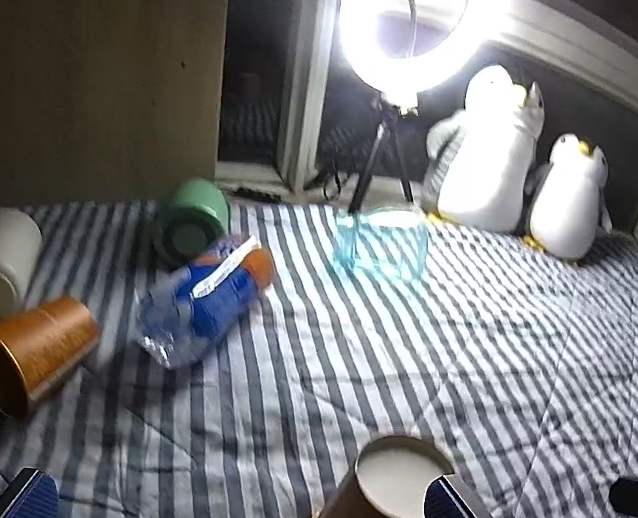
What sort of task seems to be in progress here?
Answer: Probably picking up or sorting cups
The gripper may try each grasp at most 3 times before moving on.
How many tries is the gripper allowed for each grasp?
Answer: 3 tries
does the striped quilt at column 498, row 354 sit closer to the lens than the tripod at column 386, row 133 does
Write 1 for yes and 0 for no.
Answer: 1
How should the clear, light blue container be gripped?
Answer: Gently, by its sides
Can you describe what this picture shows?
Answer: Several cups and a blue and orange plastic package lie on a striped cloth, with a lit ring light and two penguin plush toys near a window.
Check the photo: how much farther is the spot at column 595, row 274 than the spot at column 554, row 313?
Answer: 14.4 centimeters
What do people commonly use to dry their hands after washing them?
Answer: A towel
